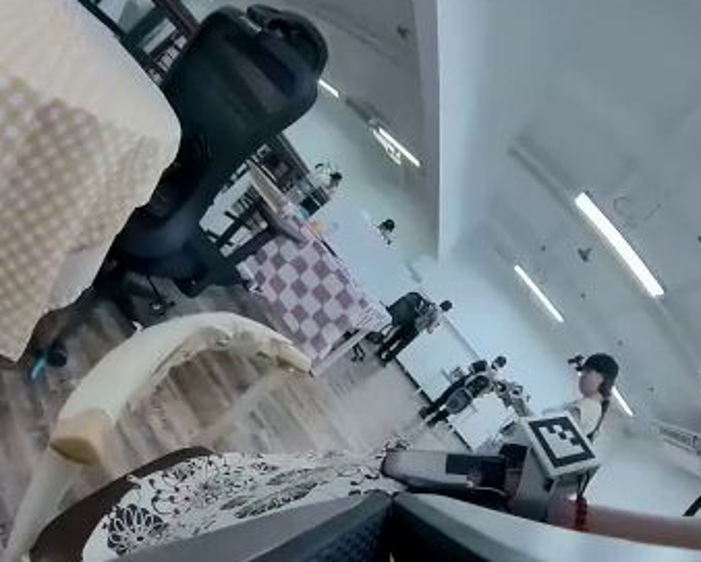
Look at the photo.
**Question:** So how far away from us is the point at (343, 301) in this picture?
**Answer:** about 140.0 centimeters

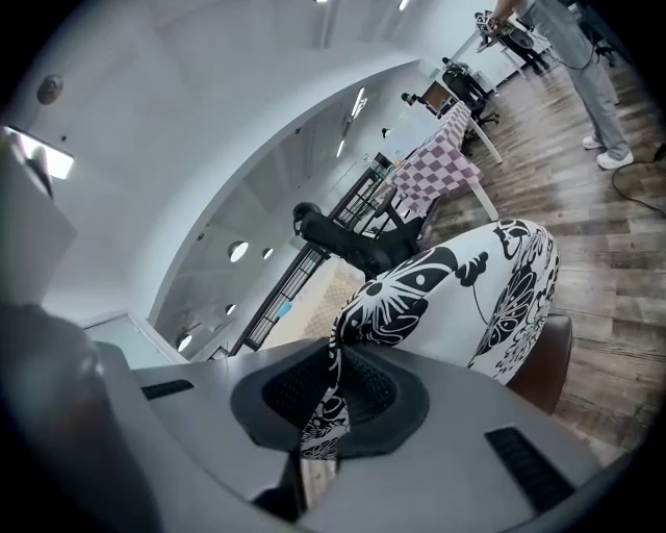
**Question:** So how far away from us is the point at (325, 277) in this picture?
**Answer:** about 83.4 centimeters

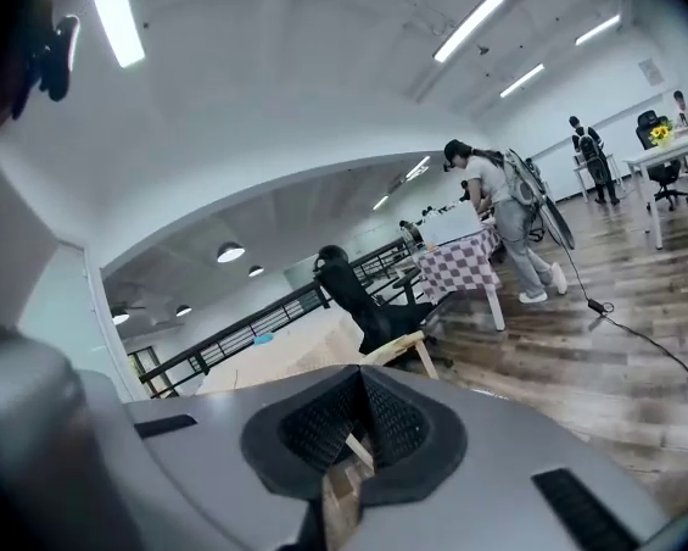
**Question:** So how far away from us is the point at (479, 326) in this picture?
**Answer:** about 129.5 centimeters

